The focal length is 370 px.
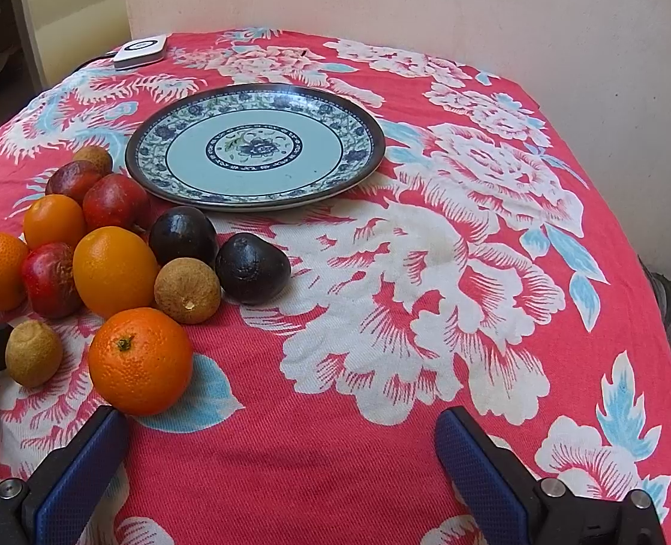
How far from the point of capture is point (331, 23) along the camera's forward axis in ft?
1.322

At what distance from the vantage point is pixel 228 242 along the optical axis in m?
0.132

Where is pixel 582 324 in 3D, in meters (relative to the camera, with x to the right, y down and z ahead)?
(0.126, 0.023, 0.154)

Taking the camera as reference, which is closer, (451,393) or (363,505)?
(363,505)

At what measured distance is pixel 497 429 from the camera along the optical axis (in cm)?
11.6

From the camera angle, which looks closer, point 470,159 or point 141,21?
point 470,159

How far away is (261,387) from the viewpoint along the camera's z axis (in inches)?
4.62

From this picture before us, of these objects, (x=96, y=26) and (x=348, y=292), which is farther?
(x=96, y=26)

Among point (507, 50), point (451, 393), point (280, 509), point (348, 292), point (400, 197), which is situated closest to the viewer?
point (280, 509)

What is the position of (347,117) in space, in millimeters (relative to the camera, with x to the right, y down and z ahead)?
(10, -102, 230)

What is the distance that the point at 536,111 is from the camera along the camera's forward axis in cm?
36.0

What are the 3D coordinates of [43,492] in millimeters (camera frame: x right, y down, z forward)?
(-62, 47, 50)

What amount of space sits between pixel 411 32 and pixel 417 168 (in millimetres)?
316

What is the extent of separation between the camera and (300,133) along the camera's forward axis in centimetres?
22.2

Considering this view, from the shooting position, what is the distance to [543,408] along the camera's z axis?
12.3cm

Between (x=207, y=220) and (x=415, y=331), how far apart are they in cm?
9.1

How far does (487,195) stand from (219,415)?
18.7cm

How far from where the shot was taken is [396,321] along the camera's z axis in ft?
0.464

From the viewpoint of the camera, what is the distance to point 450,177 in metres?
0.212

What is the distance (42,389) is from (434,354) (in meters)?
0.149

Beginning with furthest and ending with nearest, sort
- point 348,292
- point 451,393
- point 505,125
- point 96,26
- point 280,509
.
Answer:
point 96,26
point 505,125
point 348,292
point 451,393
point 280,509

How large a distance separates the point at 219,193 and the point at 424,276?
105 mm

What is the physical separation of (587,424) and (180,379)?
159 mm
